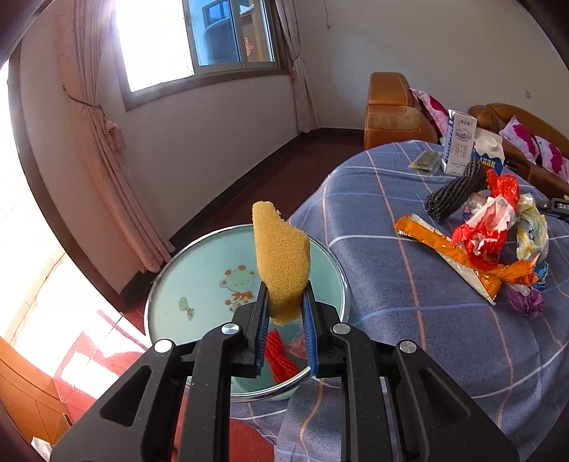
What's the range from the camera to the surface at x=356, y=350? 2.6 in.
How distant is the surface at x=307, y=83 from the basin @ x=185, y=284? Roughly 99.8 in in a straight line.
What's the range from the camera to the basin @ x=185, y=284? Somewhere near 10.9 in.
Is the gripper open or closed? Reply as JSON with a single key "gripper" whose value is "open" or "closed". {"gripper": "closed"}
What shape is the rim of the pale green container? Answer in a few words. Round, like a circle
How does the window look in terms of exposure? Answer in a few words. Very bright, partly overexposed
